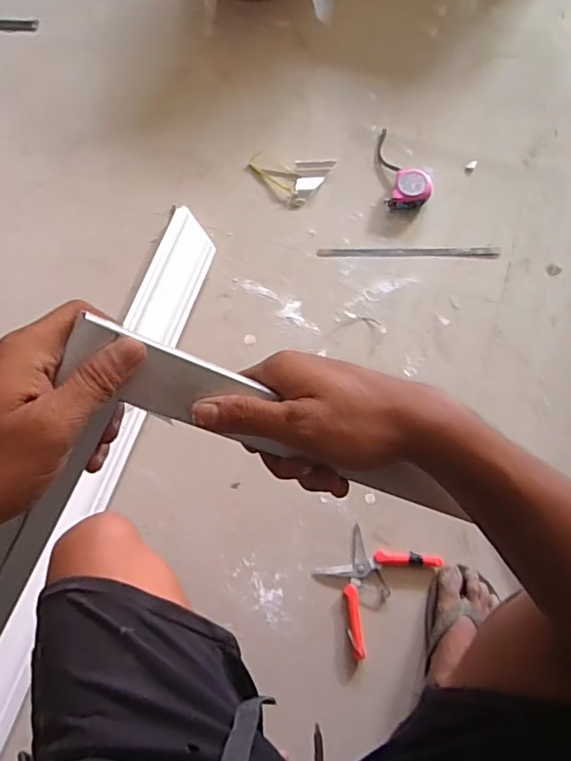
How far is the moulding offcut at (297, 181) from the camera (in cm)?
98.7
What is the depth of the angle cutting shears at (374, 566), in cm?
76.8
